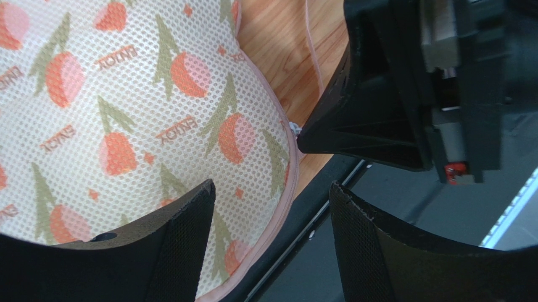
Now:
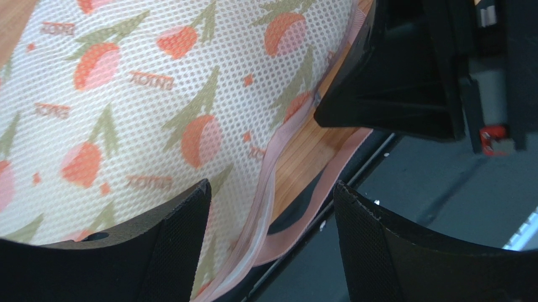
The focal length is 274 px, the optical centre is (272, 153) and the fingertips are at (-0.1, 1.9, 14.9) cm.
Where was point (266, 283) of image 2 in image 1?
[259, 292]
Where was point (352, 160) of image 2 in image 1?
[338, 171]
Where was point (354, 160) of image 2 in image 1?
[340, 171]
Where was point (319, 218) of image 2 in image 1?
[308, 228]
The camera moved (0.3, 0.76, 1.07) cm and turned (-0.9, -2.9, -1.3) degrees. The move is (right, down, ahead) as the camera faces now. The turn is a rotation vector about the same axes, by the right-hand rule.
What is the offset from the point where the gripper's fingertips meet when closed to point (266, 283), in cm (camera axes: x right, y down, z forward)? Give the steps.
Same point in image 1: (259, 292)
Lens distortion: small
Corrected for the turn = (259, 292) rotated by (0.9, 2.9, 1.3) degrees = (270, 286)
Disparity in x = 270 − 266 = 4 px, too small to triangulate
Estimated depth ≈ 20.1 cm
Right of the camera = (x − centre x) × depth ÷ focal length = (266 − 272) × 20.1 ÷ 274 = -0.4 cm
Down from the camera = (y − centre y) × depth ÷ focal length = (283 − 153) × 20.1 ÷ 274 = 9.5 cm
From the fingertips = (right, down, depth) − fingertips = (-0.4, 9.5, 20.1) − (-0.1, 1.9, 14.9) = (-0.3, 7.6, 5.2) cm
Is that point where the fingertips would close? no
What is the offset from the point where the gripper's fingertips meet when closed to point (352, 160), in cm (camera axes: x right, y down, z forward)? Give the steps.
Same point in image 1: (338, 171)
Lens distortion: small, but the shift is too small to rely on once the turn is undone
Estimated depth ≈ 20.7 cm
Right of the camera = (x − centre x) × depth ÷ focal length = (352 − 272) × 20.7 ÷ 274 = 6.0 cm
Down from the camera = (y − centre y) × depth ÷ focal length = (160 − 153) × 20.7 ÷ 274 = 0.5 cm
From the fingertips = (right, down, depth) − fingertips = (6.0, 0.5, 20.7) − (-0.1, 1.9, 14.9) = (6.1, -1.4, 5.8) cm
Is that point where the fingertips would close? no
